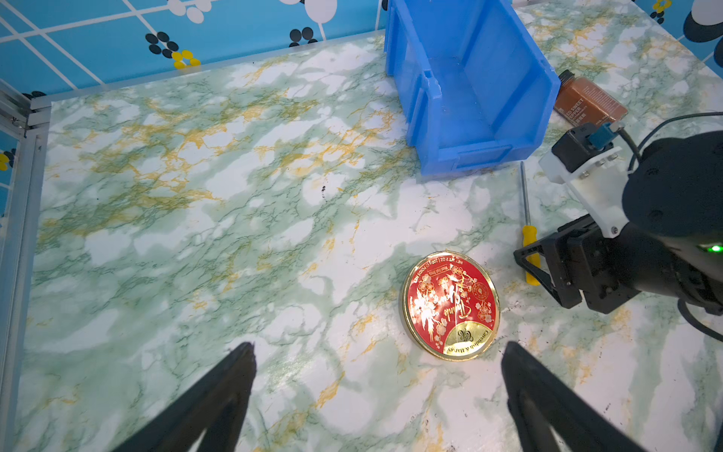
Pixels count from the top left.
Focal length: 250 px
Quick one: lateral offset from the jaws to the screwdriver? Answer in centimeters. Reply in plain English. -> I'd say 20.1 cm to the right.
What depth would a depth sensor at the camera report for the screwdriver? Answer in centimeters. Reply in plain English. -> I'd estimate 32.5 cm.
